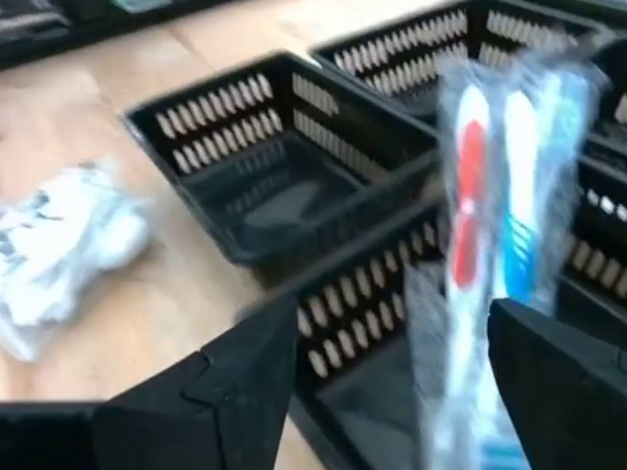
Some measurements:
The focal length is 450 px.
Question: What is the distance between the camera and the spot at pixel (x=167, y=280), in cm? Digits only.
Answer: 23.8

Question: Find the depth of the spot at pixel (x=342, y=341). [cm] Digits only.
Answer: 18.1

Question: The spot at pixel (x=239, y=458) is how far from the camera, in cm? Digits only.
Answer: 6.8

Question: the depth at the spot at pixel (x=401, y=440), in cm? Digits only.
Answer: 16.2

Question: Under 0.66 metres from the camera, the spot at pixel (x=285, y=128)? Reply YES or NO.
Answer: YES

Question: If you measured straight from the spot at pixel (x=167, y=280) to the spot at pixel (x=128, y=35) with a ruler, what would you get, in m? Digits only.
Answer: 0.398

